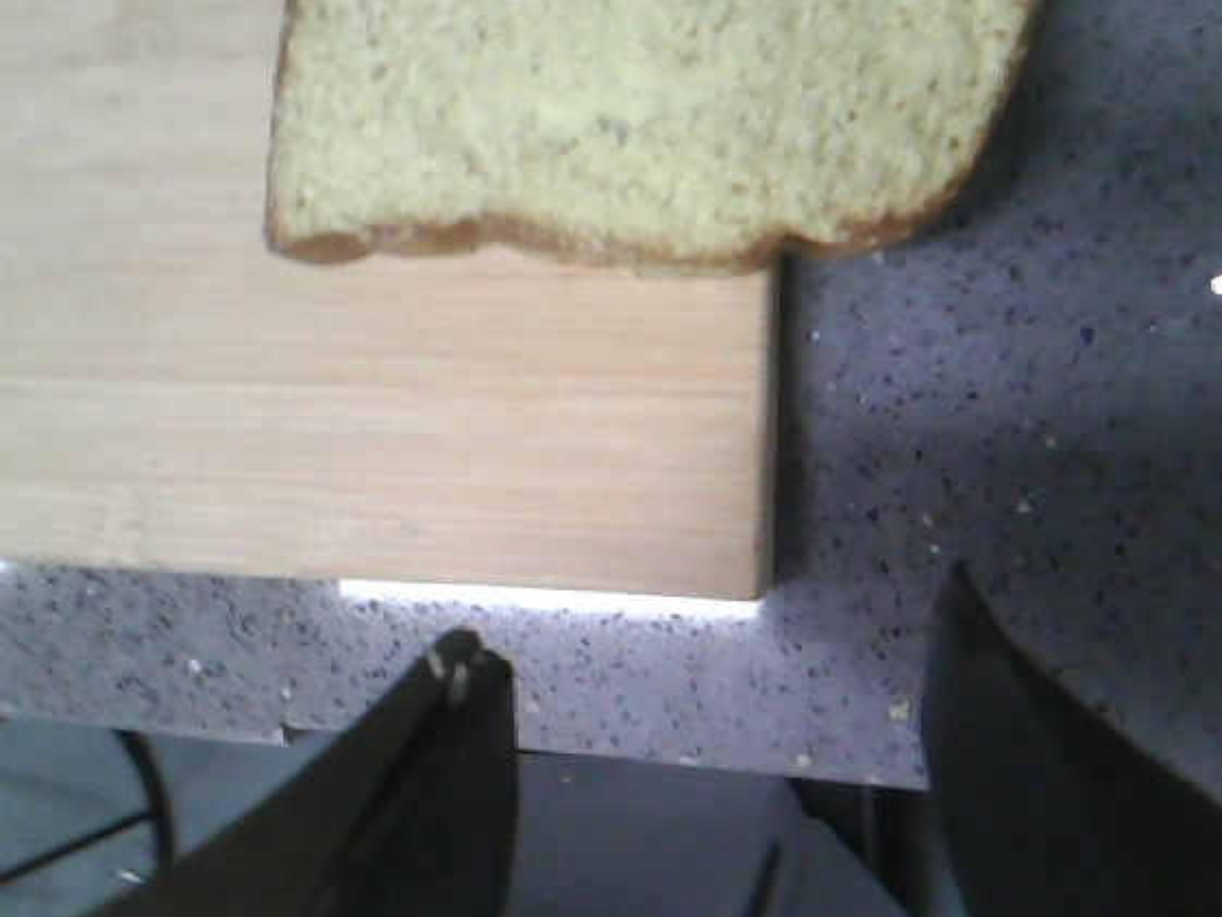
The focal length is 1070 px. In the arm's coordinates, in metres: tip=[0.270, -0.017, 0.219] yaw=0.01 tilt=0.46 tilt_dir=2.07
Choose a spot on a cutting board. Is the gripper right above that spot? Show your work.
Cutting board: at (495, 417)
Where the gripper would land: (835, 583)
Error right in the picture ≈ -0.068 m
Error up in the picture ≈ 0.036 m
Picture right, in the arm's axes = (cos(yaw), sin(yaw)) = (cos(0.01), sin(0.01)) = (1.000, 0.010)
Picture up, in the arm's axes = (-sin(yaw), cos(yaw)) = (-0.010, 1.000)
Move = error right * picture right + error up * picture up = -0.068 * (1.000, 0.010) + 0.036 * (-0.010, 1.000) = (-0.068, 0.035) m
Target = tip + move = (0.270, -0.017) + (-0.068, 0.035) = (0.202, 0.018) m
Distance to move = sqrt((-0.068)^2 + 0.035^2) = 0.076 m
Lined up (within 0.02 m)? 0.076 >= 0.02, so no
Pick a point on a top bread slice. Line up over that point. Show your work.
Top bread slice: at (680, 90)
Where the gripper would land: (835, 583)
Error right in the picture ≈ -0.022 m
Error up in the picture ≈ 0.094 m
Picture right, in the arm's axes = (cos(yaw), sin(yaw)) = (cos(0.01), sin(0.01)) = (1.000, 0.010)
Picture up, in the arm's axes = (-sin(yaw), cos(yaw)) = (-0.010, 1.000)
Move = error right * picture right + error up * picture up = -0.022 * (1.000, 0.010) + 0.094 * (-0.010, 1.000) = (-0.023, 0.094) m
Target = tip + move = (0.270, -0.017) + (-0.023, 0.094) = (0.247, 0.077) m
Distance to move = sqrt((-0.023)^2 + 0.094^2) = 0.097 m
Already lined up (within 0.02 m)? 0.097 >= 0.02, so no
